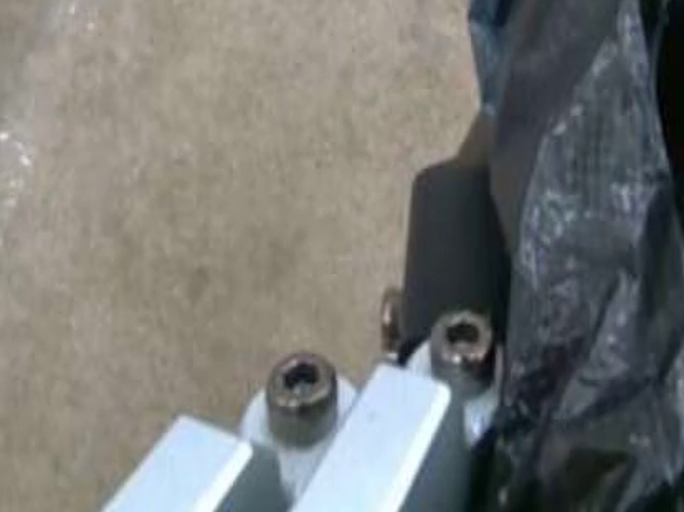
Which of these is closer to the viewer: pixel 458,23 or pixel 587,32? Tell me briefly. Pixel 587,32.
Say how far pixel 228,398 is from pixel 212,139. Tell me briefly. About 142 millimeters, straight-line.
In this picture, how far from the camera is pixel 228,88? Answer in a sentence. Its depth is about 587 millimeters.
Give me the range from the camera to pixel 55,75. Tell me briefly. Depth: 578 millimeters.
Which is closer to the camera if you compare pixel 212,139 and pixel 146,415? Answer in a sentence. The closer one is pixel 146,415.
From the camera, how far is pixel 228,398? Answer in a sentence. I'd estimate 501 millimeters.
